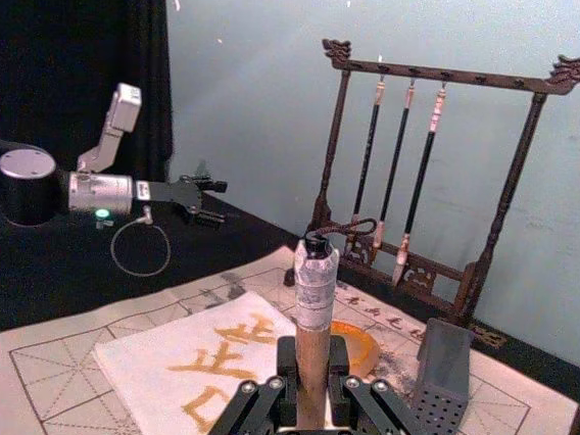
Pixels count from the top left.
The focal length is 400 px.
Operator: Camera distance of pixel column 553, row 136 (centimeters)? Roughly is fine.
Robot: 51
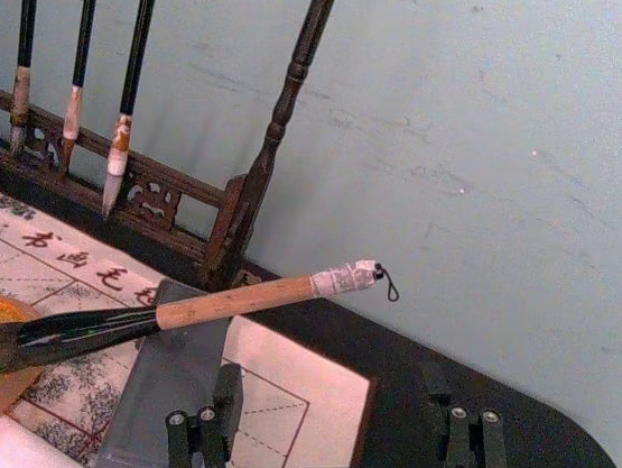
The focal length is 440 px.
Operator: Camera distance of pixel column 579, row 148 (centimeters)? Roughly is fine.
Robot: 35
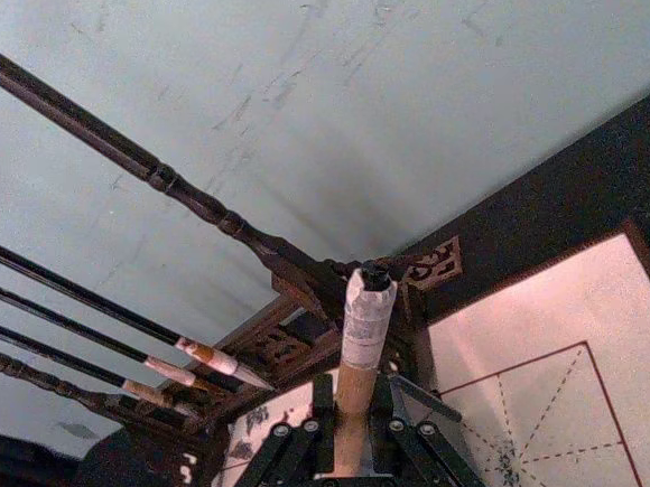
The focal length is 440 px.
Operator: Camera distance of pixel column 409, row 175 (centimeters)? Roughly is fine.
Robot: 34
